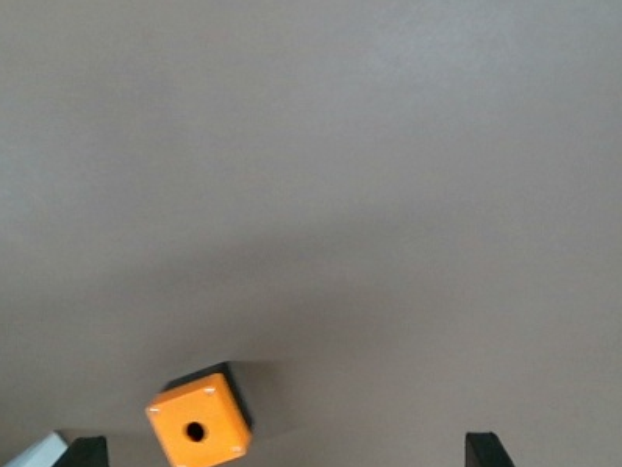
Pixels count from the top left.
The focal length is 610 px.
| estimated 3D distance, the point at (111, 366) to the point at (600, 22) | 59.5 centimetres |
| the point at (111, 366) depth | 65.0 centimetres |
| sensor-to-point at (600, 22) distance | 54.4 centimetres |
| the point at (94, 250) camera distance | 62.8 centimetres |
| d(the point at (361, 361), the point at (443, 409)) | 9.9 centimetres |
